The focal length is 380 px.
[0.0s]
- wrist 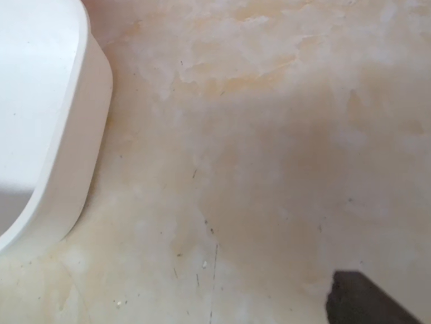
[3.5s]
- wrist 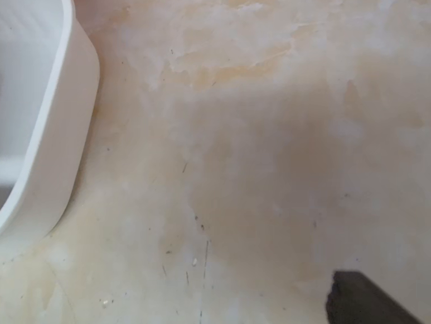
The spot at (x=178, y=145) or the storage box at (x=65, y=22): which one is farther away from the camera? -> the spot at (x=178, y=145)
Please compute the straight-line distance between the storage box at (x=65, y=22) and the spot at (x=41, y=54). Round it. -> around 9 cm
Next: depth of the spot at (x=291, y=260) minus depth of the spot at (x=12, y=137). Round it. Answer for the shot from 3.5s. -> around -4 cm
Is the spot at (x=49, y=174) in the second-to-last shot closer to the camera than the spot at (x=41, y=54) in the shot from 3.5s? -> yes
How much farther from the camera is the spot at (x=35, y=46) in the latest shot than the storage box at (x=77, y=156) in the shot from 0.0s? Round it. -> 5 cm
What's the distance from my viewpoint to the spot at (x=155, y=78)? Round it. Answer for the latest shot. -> around 24 cm
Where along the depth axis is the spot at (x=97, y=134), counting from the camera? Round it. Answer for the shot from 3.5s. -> around 24 cm
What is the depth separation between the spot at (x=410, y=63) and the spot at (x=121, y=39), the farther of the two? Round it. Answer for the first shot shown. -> around 4 cm
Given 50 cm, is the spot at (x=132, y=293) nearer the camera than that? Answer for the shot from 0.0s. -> yes
